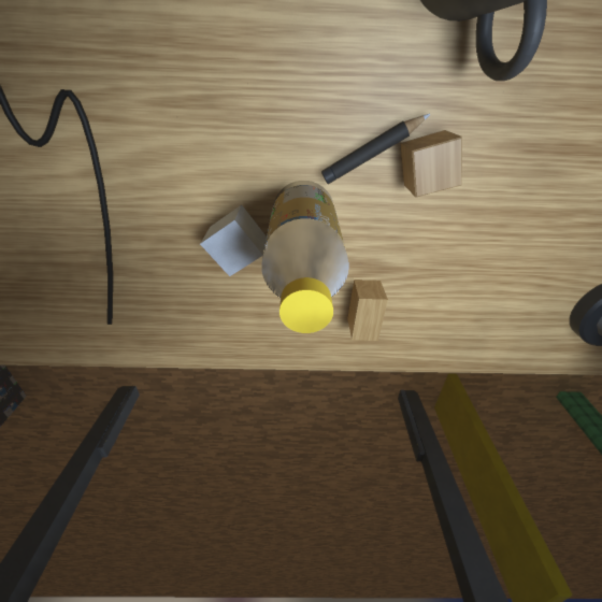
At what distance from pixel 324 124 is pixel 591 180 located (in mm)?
250

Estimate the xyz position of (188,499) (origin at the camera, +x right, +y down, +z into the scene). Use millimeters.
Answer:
(-759, 1341, 2200)

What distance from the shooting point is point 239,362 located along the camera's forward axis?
42.9 centimetres

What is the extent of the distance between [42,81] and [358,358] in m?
0.408

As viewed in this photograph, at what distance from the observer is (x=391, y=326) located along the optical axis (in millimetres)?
394

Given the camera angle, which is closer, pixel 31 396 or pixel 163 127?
pixel 163 127

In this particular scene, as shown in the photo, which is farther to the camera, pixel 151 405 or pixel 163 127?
pixel 151 405

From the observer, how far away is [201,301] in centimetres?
37.2

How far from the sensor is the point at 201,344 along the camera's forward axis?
41.0 cm

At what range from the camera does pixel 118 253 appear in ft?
1.105

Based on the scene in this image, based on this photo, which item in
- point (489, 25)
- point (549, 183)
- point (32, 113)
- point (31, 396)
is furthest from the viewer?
point (31, 396)

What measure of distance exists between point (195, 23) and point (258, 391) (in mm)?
1489

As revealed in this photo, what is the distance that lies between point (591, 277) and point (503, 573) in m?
1.233

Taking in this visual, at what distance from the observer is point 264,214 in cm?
31.4

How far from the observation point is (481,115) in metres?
0.267

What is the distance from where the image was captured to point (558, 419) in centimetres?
170.8

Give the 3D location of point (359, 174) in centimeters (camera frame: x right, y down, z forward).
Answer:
(5.3, -11.4, 29.3)

